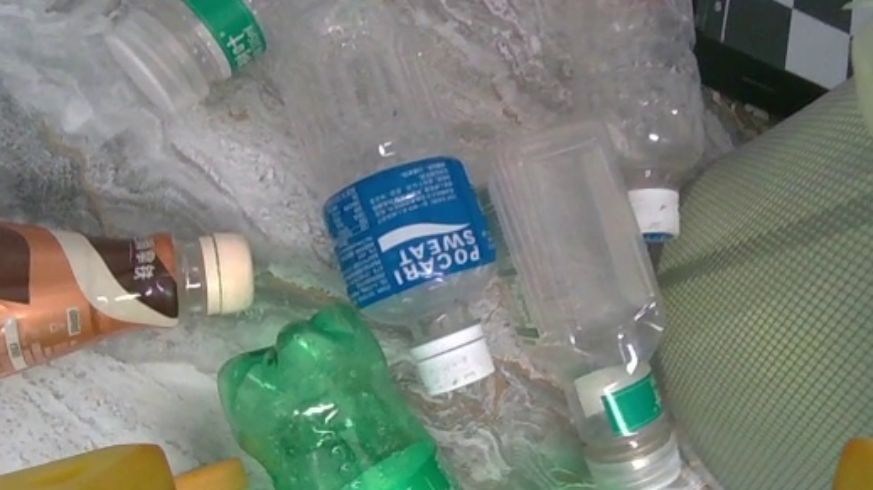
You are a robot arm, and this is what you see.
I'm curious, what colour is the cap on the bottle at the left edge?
Cream or off-white
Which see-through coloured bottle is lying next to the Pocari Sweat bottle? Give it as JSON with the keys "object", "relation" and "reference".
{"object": "green bottle", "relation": "next to", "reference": "Pocari Sweat bottle"}
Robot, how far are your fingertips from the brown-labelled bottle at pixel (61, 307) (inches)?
7.9 in
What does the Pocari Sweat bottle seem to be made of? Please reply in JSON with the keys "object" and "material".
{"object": "Pocari Sweat bottle", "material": "clear plastic"}
